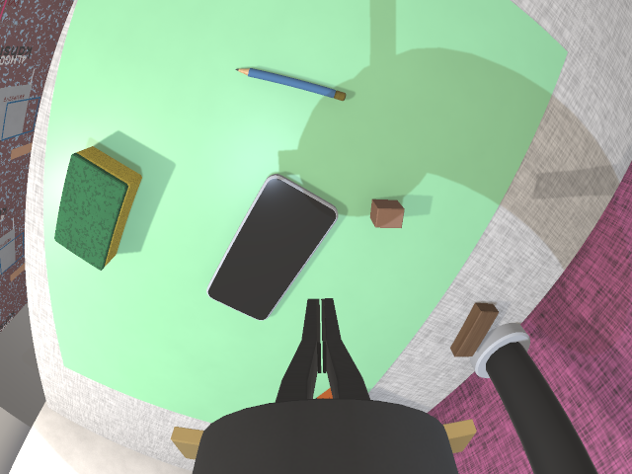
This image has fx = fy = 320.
camera range to the sponge at column 95, row 205 (inches): 9
the pen at column 293, row 83 camera distance (inches): 9
true distance the sponge at column 95, row 205 to the pen at column 293, row 83 (inches): 8
